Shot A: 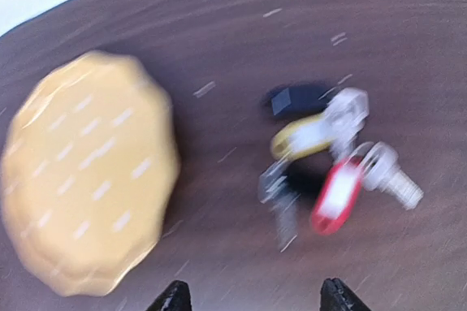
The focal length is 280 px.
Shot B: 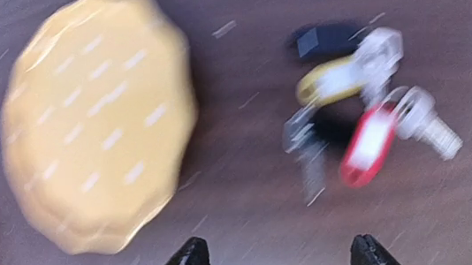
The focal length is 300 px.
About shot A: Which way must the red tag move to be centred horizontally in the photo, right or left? Left.
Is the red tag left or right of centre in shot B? Right.
